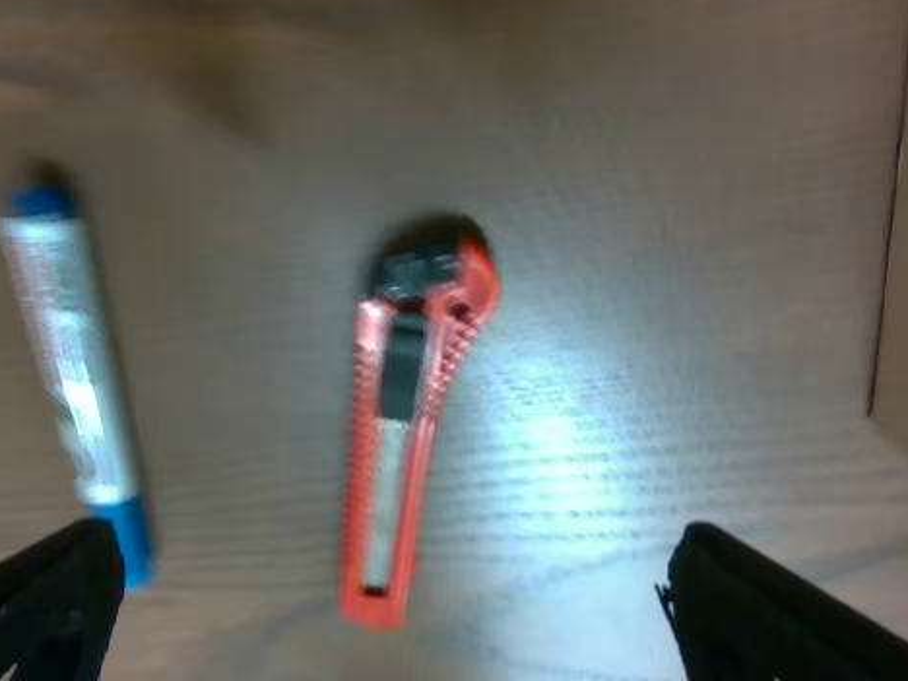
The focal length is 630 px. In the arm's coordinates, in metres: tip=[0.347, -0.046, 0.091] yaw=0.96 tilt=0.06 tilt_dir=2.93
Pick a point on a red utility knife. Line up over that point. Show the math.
Red utility knife: at (433, 290)
Spot straight below the gripper: (393, 332)
Offset right in the picture ~ 0.011 m
Offset up in the picture ~ 0.012 m
Picture right, in the arm's axes = (cos(yaw), sin(yaw)) = (cos(0.96), sin(0.96)) = (0.574, 0.819)
Picture up, in the arm's axes = (-sin(yaw), cos(yaw)) = (-0.819, 0.574)
Move = offset right * picture right + offset up * picture up = 0.011 * (0.574, 0.819) + 0.012 * (-0.819, 0.574) = (-0.004, 0.016) m
New position = tip + move = (0.347, -0.046) + (-0.004, 0.016) = (0.343, -0.030) m
Distance to move = sqrt((-0.004)**2 + 0.016**2) = 0.016 m
Lined up to begin with (within 0.02 m)? 0.016 < 0.02, so yes
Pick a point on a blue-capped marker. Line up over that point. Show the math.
Blue-capped marker: at (41, 227)
Spot straight below the gripper: (393, 332)
Offset right in the picture ~ -0.092 m
Offset up in the picture ~ 0.029 m
Picture right, in the arm's axes = (cos(yaw), sin(yaw)) = (cos(0.96), sin(0.96)) = (0.574, 0.819)
Picture up, in the arm's axes = (-sin(yaw), cos(yaw)) = (-0.819, 0.574)
Move = offset right * picture right + offset up * picture up = -0.092 * (0.574, 0.819) + 0.029 * (-0.819, 0.574) = (-0.077, -0.059) m
New position = tip + move = (0.347, -0.046) + (-0.077, -0.059) = (0.270, -0.105) m
Distance to move = sqrt((-0.077)**2 + (-0.059)**2) = 0.097 m
Lined up to begin with (within 0.02 m)? 0.097 >= 0.02, so no
